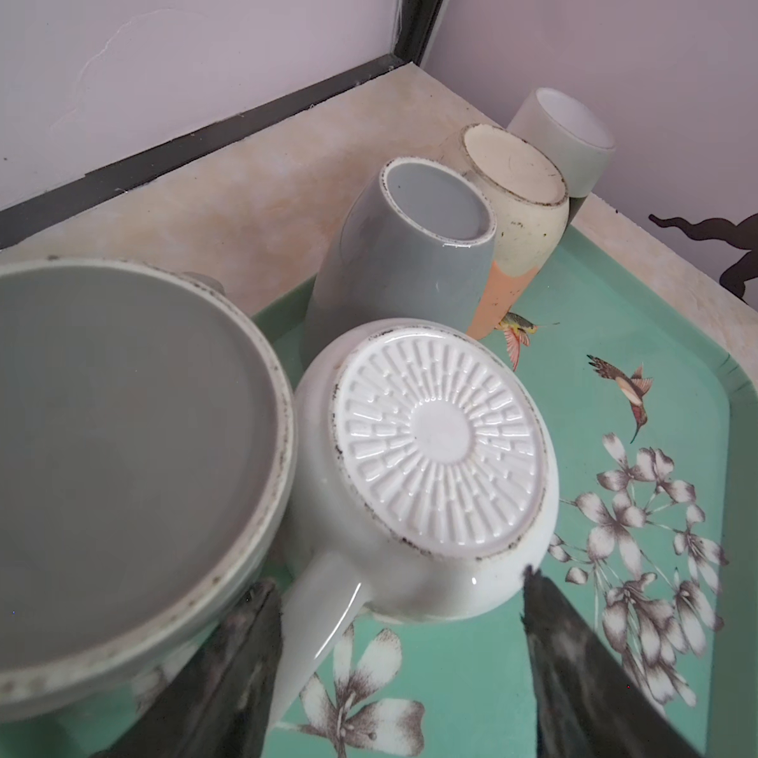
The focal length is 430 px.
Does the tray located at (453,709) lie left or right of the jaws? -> right
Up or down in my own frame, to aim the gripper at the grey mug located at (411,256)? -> up
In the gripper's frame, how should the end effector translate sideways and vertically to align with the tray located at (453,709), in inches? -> right 1 in; down 4 in
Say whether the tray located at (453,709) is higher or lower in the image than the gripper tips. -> lower
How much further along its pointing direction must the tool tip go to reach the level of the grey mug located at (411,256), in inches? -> 4 in
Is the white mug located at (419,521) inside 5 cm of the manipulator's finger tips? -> yes
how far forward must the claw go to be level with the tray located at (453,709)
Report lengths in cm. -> 3 cm
